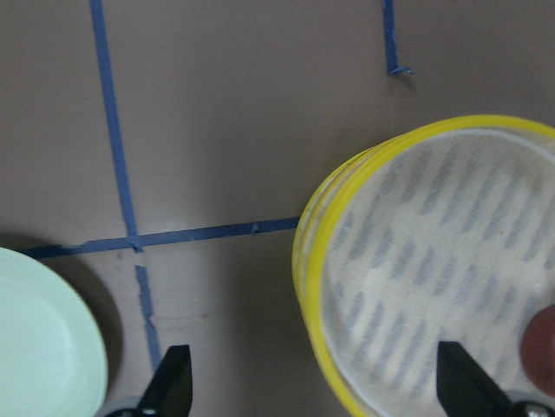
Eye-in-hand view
<question>Range to point (347, 142)? I need it in centimetres. Tell me briefly.</question>
<answer>Point (347, 142) has a depth from the camera of 35.9 cm.</answer>
<question>what is distance of point (400, 362) to the camera
I need it in centimetres. Tell me briefly.</question>
<answer>Measured from the camera, point (400, 362) is 28.1 cm away.</answer>
<question>Say which is more distant from the camera: point (483, 36) or point (512, 311). Tell me briefly.</question>
<answer>Comparing point (483, 36) with point (512, 311), the object at greater depth is point (483, 36).</answer>
